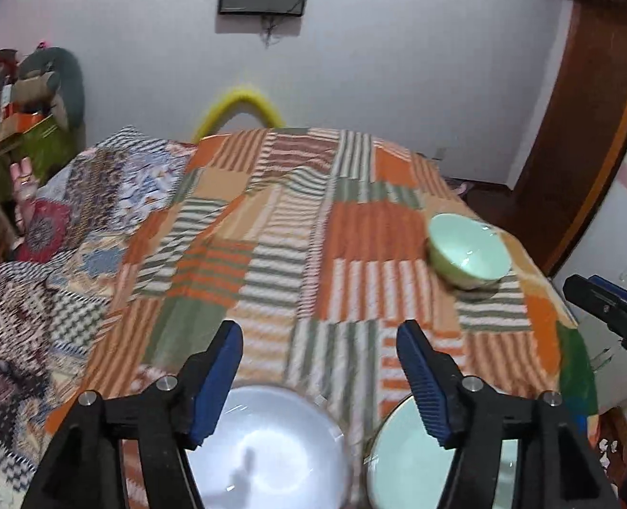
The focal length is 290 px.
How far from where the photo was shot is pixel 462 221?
1.456 ft

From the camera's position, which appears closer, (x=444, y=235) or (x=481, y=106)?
(x=444, y=235)

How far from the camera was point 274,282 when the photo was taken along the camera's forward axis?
0.387m

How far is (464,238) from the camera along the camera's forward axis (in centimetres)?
44.1

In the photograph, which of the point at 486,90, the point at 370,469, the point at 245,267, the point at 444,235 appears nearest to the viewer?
the point at 370,469

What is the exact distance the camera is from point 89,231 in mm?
607

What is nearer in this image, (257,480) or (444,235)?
(257,480)

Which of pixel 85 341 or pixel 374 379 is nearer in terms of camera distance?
pixel 374 379

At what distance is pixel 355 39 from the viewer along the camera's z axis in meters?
1.183

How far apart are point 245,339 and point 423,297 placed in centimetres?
22.4

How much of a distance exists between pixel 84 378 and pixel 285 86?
4.780 feet

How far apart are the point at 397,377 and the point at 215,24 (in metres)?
1.511

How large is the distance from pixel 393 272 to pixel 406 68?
146.0 cm

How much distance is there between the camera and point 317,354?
313 mm

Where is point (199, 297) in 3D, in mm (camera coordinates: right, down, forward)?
(-145, 55, 352)

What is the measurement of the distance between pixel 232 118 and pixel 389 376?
4.754 ft

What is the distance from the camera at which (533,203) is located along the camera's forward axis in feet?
5.786

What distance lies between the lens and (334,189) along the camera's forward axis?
24.14 inches

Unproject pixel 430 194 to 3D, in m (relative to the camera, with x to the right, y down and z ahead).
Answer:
(0.285, -0.148, 0.669)

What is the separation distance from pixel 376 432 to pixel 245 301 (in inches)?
8.67

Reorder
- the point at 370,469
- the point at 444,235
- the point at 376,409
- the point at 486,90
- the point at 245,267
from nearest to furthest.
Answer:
1. the point at 370,469
2. the point at 376,409
3. the point at 245,267
4. the point at 444,235
5. the point at 486,90

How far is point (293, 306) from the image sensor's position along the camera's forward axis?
1.188 ft

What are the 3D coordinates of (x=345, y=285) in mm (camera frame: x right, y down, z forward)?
(42, 41, 390)
